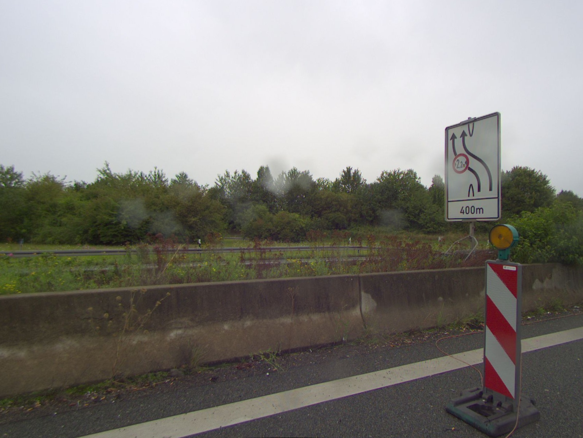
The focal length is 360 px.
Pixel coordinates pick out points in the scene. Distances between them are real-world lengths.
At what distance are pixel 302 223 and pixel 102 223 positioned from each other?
20270 mm

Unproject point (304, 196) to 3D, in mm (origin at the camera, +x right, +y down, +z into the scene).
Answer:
(2219, -3602, 61572)

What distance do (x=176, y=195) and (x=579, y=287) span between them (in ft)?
107

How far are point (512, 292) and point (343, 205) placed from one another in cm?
5715

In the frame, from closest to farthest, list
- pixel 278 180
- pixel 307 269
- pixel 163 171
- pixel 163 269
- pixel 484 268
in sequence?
pixel 484 268
pixel 163 269
pixel 307 269
pixel 278 180
pixel 163 171

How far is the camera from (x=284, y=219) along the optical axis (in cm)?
4006

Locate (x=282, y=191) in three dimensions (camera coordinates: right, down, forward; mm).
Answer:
(-1579, -4583, 63138)

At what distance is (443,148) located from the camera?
8.00m

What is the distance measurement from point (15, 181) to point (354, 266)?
4291 cm

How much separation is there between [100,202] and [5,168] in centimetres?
1223

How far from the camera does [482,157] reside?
7.20 meters

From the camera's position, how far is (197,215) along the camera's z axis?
36.3m

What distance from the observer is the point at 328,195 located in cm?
6237

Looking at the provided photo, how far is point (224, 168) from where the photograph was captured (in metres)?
66.0

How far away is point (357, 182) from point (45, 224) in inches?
2002

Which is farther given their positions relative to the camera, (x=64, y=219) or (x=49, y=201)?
(x=49, y=201)

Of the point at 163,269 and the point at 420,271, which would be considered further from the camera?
the point at 420,271

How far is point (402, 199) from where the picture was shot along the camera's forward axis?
63093 millimetres

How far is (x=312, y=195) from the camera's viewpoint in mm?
63540

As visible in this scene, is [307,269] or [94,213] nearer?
[307,269]

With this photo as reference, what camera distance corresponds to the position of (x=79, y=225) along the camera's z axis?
31.3 meters

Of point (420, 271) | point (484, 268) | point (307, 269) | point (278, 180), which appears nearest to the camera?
point (484, 268)

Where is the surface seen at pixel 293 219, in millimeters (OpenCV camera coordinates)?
(211, 86, 40859)
